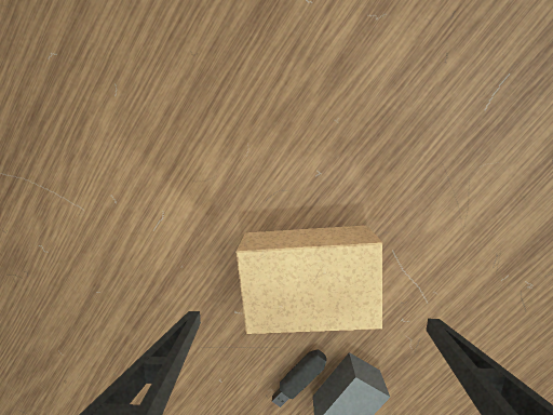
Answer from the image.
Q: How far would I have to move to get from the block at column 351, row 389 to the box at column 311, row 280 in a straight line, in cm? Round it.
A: 9
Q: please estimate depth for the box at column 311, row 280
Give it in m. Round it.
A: 0.15
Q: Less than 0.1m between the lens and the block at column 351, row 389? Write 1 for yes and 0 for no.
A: 0
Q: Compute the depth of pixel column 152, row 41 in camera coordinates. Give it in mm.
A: 158
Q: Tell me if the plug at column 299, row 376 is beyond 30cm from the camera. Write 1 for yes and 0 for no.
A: 0
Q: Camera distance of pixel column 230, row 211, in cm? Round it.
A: 18
